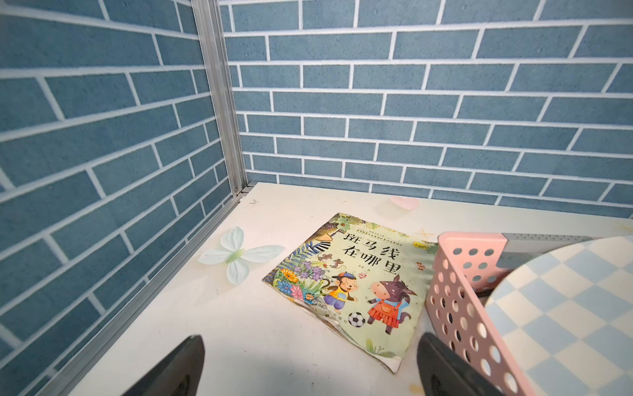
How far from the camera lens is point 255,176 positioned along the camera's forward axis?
0.550 meters

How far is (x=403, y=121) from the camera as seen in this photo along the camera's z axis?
409 millimetres

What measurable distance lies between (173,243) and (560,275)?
0.489 m

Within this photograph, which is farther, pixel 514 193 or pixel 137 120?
pixel 514 193

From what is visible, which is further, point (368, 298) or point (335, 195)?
point (335, 195)

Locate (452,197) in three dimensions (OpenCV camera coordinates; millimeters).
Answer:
(290, -22, 450)

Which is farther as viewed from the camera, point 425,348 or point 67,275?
point 67,275

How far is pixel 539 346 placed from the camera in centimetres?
15.9

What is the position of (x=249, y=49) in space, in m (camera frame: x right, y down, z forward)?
(-0.114, -0.279, 0.412)

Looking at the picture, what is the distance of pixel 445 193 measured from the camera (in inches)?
17.70

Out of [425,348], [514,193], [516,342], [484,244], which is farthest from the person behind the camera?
[514,193]

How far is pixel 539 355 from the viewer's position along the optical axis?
0.156 metres

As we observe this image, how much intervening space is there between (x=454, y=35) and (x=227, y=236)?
17.62 inches

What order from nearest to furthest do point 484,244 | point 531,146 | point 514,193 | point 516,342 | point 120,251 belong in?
point 516,342, point 484,244, point 120,251, point 531,146, point 514,193

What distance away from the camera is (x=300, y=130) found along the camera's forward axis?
468 millimetres

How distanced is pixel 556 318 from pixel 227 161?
53.1 centimetres

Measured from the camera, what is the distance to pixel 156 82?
1.079ft

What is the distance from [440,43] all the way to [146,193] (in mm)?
497

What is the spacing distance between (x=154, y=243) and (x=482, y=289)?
448mm

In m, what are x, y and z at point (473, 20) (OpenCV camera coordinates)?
(0.235, -0.255, 0.319)

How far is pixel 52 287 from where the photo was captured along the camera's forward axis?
0.776 feet

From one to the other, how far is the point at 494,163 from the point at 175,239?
0.590 m

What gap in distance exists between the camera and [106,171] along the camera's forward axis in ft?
0.904
